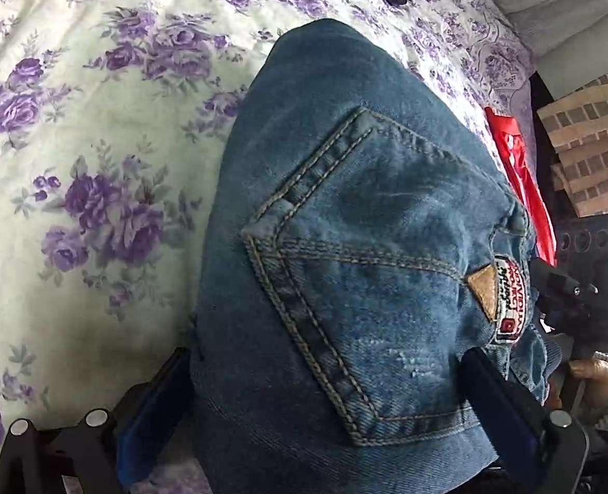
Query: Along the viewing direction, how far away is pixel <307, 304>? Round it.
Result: Pixel <307, 304> sits about 8 centimeters away.
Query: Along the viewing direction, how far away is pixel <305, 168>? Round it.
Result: Pixel <305, 168> sits about 9 centimeters away.
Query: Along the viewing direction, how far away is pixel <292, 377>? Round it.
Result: Pixel <292, 377> sits about 7 centimeters away.
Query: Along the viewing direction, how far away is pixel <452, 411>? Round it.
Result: Pixel <452, 411> sits about 8 centimeters away.
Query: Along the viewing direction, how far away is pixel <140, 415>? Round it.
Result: Pixel <140, 415> sits about 7 centimeters away.
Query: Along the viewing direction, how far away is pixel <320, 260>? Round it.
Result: Pixel <320, 260> sits about 8 centimeters away.
